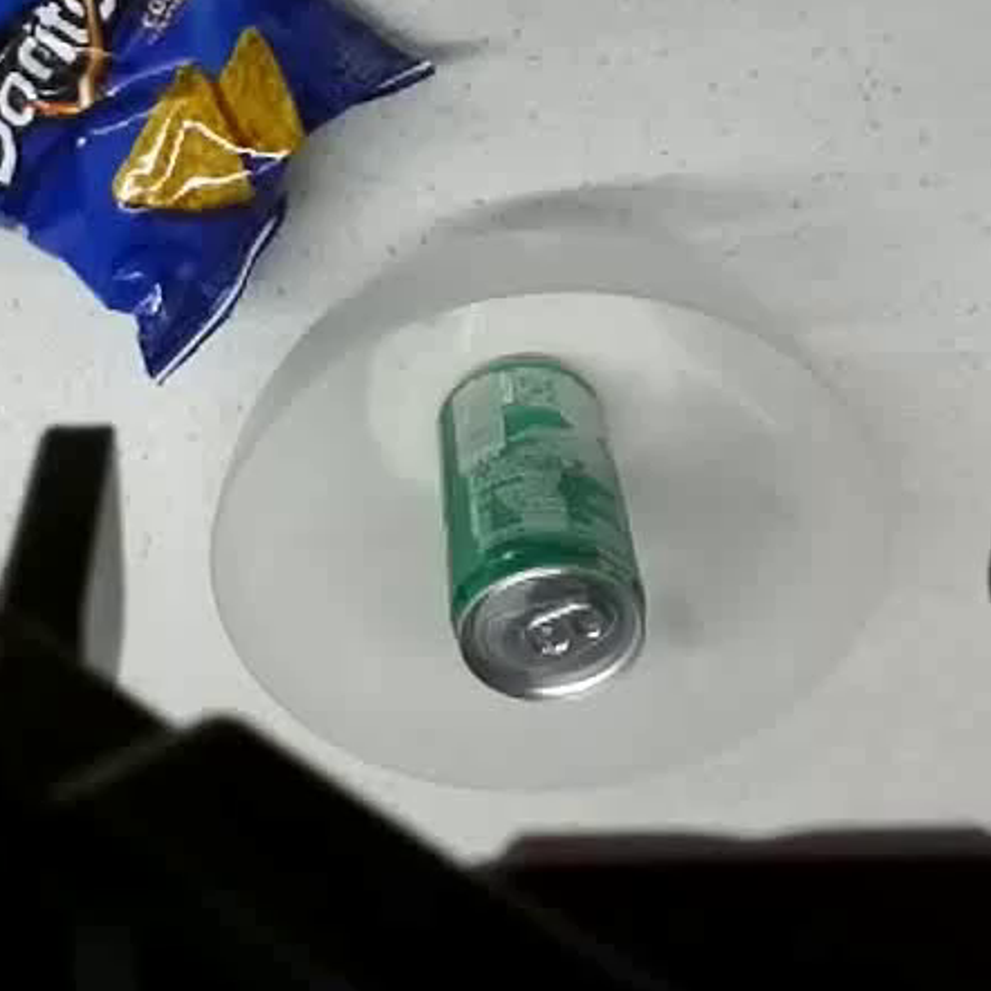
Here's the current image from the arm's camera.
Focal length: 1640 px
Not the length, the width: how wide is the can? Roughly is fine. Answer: 0.05 metres.
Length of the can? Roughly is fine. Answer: 0.11 metres.
